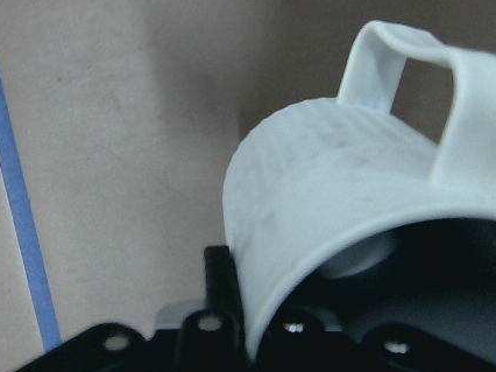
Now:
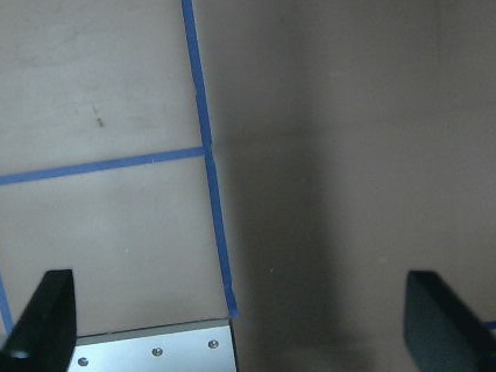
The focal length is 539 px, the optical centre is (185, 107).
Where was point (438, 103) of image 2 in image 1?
out of view
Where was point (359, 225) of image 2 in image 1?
out of view
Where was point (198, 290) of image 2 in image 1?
out of view
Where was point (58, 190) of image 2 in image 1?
out of view
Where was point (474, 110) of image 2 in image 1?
out of view
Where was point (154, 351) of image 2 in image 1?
out of view
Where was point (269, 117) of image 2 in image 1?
out of view
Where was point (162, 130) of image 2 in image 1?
hidden
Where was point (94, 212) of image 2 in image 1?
out of view
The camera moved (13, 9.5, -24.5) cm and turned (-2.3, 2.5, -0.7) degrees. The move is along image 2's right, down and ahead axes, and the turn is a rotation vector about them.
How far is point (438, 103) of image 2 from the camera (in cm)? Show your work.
Match in image 1: out of view, so can't triangulate
Depth ≈ 52.9 cm
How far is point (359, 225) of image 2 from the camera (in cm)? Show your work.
Match in image 1: out of view, so can't triangulate
Depth ≈ 55.5 cm
